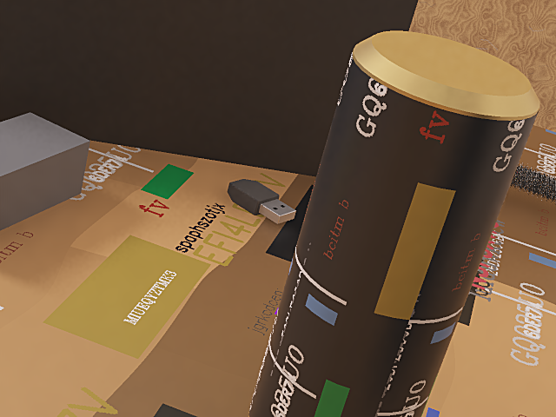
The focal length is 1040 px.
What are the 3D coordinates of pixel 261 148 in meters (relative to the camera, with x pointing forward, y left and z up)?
(0.515, 0.008, 0.030)

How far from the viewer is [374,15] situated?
0.490 metres

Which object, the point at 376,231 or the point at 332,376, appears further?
the point at 332,376

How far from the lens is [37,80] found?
0.482 metres

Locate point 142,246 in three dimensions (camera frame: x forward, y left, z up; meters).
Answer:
(0.423, 0.056, -0.015)

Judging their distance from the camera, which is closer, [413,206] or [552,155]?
[413,206]

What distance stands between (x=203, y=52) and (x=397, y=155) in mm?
236

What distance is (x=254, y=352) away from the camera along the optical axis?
0.376 meters

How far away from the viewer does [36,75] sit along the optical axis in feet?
1.578

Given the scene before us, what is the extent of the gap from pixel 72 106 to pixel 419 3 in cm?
56.7

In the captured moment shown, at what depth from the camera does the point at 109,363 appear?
0.349 meters

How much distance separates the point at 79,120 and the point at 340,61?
12.8 centimetres

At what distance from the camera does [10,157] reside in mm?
408

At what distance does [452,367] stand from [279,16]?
18.5cm

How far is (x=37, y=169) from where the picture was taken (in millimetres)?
413

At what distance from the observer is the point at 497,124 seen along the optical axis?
10.41 inches

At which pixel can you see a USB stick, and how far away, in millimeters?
(260, 201), 469 millimeters

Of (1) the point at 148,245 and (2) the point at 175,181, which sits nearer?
(1) the point at 148,245
